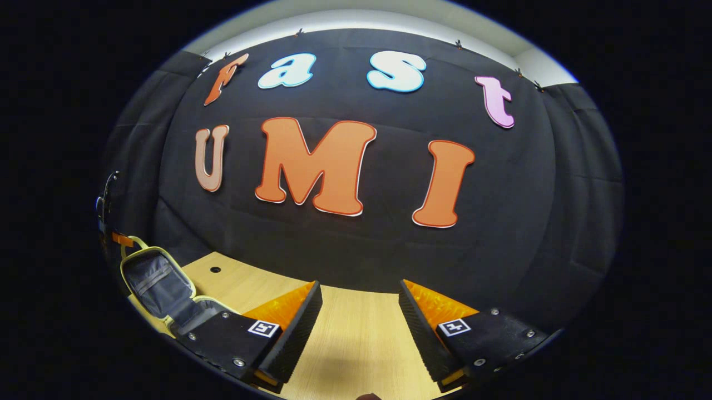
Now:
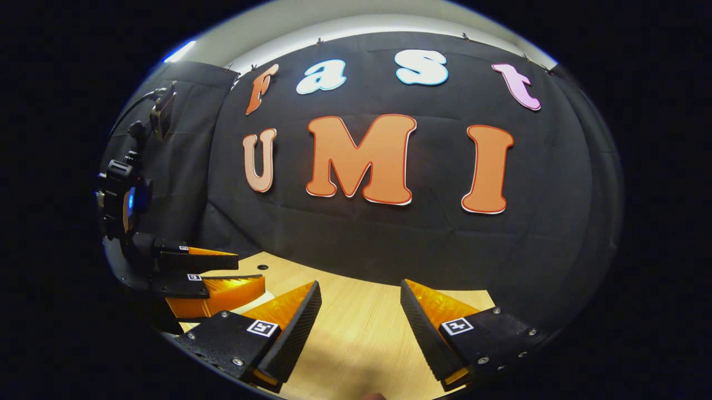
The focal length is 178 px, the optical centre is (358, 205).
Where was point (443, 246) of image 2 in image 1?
[392, 255]
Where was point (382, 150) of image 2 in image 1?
[337, 158]
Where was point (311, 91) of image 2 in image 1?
[272, 87]
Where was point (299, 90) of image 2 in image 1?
[261, 84]
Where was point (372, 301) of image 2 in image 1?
[327, 304]
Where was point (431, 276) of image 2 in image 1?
[382, 283]
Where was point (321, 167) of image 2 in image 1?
[271, 171]
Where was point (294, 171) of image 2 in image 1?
[244, 172]
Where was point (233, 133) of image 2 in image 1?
[188, 126]
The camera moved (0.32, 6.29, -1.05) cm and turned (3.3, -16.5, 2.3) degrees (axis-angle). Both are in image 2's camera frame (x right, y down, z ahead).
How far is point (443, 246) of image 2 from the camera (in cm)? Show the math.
In image 1: (392, 255)
Lens distortion: too large to triangulate
Depth ≈ 50.5 cm
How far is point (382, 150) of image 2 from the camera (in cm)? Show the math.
In image 1: (337, 158)
Lens distortion: too large to triangulate
Depth ≈ 50.0 cm
